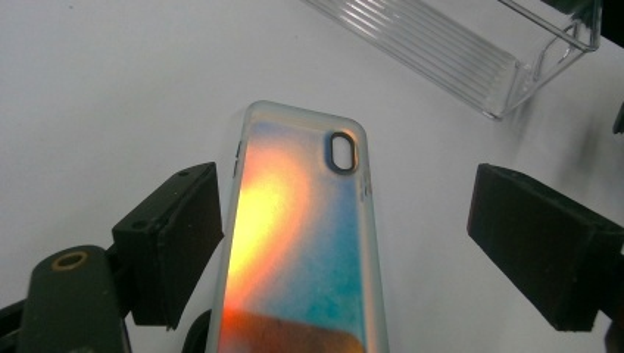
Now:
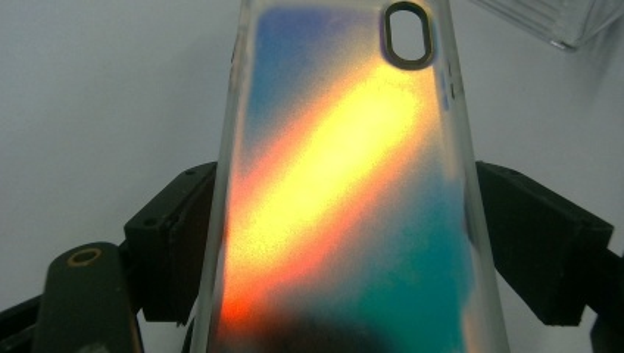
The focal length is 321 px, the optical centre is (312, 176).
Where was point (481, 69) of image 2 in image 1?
[430, 129]
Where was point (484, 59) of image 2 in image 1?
[433, 121]
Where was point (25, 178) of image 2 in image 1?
[35, 198]
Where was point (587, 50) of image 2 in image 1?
[509, 121]
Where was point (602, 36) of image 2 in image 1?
[519, 110]
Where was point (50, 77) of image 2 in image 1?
[66, 111]
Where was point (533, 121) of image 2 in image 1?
[470, 172]
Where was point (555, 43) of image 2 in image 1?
[485, 113]
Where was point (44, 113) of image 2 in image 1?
[58, 142]
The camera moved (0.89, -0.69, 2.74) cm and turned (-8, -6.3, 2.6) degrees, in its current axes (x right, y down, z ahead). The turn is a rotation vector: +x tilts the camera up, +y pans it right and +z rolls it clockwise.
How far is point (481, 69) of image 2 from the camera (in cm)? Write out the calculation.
In image 1: (430, 129)
Lens distortion: small
Corrected for the turn = (430, 129) rotated by (8, 6.3, -2.6) degrees = (473, 72)
Disparity in x = 473 - 481 = -8 px, too small to triangulate
Depth: about 18.1 cm
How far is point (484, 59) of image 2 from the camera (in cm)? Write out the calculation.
In image 1: (433, 121)
Lens distortion: small
Corrected for the turn = (433, 121) rotated by (8, 6.3, -2.6) degrees = (477, 62)
Disparity in x = 477 - 484 = -7 px, too small to triangulate
Depth: about 18.4 cm
